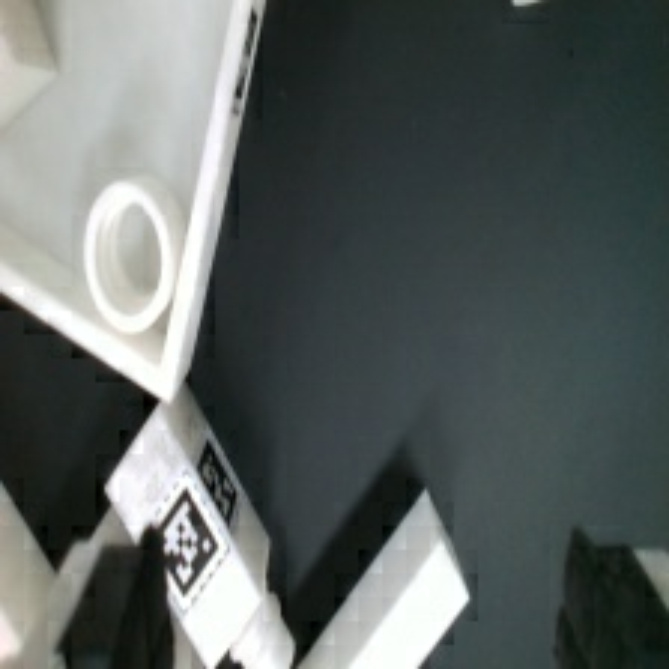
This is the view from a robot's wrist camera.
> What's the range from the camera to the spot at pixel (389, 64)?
20.4 centimetres
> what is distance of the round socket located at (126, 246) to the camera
20.1 centimetres
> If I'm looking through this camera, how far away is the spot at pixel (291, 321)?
21.7 centimetres
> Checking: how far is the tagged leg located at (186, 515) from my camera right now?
19.5 centimetres
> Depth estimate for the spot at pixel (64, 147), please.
20.0 centimetres
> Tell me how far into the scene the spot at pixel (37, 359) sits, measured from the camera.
21.3 centimetres
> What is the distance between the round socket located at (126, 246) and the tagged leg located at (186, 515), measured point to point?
6.9 centimetres
